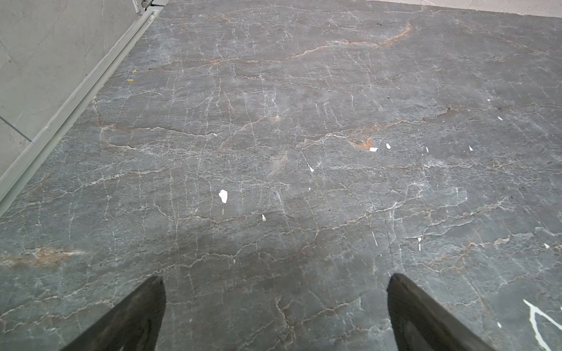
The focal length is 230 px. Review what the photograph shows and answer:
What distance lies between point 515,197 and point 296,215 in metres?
0.168

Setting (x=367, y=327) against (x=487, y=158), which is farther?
(x=487, y=158)

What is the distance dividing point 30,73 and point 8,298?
224 mm

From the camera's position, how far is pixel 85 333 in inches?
2.73

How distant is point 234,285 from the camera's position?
140mm

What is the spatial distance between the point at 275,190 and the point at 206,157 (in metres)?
0.063

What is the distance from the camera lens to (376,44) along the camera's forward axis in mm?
277

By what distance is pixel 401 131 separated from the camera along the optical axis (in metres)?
0.207

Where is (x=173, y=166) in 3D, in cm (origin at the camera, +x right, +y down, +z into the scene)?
(-8.5, -0.7, 17.9)

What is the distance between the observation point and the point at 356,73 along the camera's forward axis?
0.813ft

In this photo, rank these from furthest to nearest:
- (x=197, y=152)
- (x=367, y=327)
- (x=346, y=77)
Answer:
(x=346, y=77), (x=197, y=152), (x=367, y=327)

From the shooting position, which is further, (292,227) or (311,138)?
(311,138)

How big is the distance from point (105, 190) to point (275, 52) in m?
0.213

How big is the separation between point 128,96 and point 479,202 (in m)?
0.314

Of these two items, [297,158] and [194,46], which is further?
[194,46]

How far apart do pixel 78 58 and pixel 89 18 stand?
0.179ft

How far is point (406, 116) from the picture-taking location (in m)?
0.217

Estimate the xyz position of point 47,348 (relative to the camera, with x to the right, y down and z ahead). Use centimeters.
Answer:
(-12.2, 8.4, 12.2)

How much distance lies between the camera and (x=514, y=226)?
0.166 meters

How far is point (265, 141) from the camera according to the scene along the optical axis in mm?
195

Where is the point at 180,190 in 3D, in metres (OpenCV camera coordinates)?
(-0.075, 0.010, 0.169)

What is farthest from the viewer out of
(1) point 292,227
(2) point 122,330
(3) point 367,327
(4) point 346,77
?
(4) point 346,77

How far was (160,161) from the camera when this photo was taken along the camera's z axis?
181 millimetres
